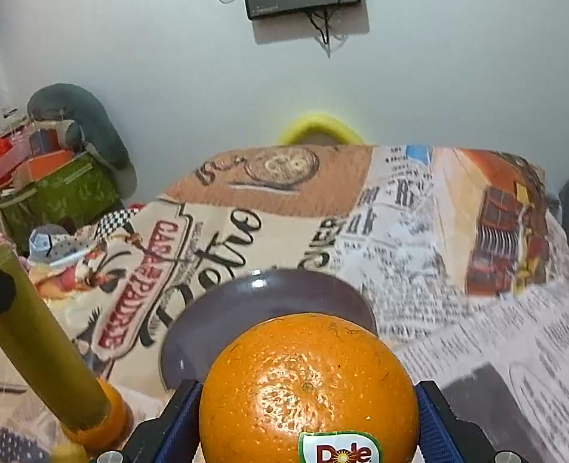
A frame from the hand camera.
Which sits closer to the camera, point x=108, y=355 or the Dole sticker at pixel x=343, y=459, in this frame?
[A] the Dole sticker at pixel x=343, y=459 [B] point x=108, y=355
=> [A]
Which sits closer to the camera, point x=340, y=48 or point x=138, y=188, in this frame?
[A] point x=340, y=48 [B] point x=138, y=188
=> [A]
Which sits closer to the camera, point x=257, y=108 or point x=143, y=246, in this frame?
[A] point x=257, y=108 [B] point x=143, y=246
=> [B]
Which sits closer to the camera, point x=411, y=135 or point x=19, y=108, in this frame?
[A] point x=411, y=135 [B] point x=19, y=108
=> [A]
